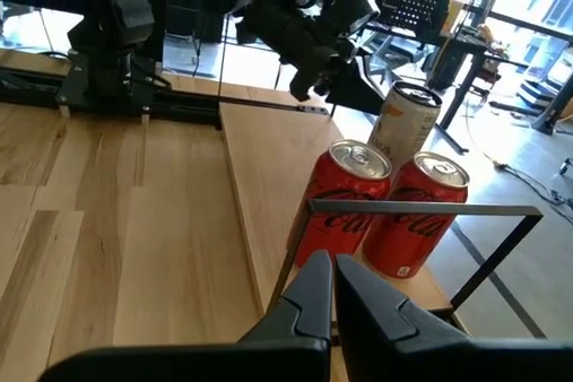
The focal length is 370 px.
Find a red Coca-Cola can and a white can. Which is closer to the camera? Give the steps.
Red Coca-Cola can: at (432, 180), depth ≈ 31.0 cm
White can: at (413, 105), depth ≈ 35.0 cm
Compare the depths: 31.0 < 35.0
Closer: red Coca-Cola can
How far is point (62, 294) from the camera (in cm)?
32.0
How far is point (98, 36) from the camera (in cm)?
47.5
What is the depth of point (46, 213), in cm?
38.3
